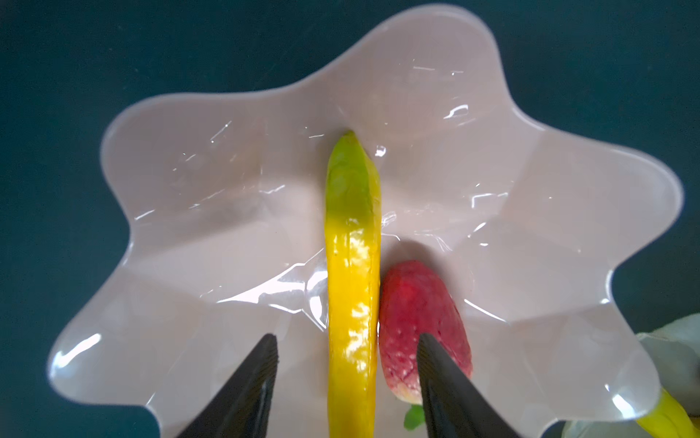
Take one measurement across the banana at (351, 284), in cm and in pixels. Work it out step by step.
Real span: about 2.6 cm
Edges: (327, 284), (379, 284)
Apparent span = 379 - 327 = 52 px
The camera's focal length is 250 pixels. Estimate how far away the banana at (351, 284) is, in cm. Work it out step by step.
Distance = focal length * real span / apparent span = 250 * 2.6 / 52 = 12.5 cm
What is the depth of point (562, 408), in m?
0.130
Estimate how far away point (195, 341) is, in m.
0.131
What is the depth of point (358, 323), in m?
0.127
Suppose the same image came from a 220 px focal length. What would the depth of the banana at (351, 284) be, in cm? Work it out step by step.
Distance = focal length * real span / apparent span = 220 * 2.6 / 52 = 11.0 cm
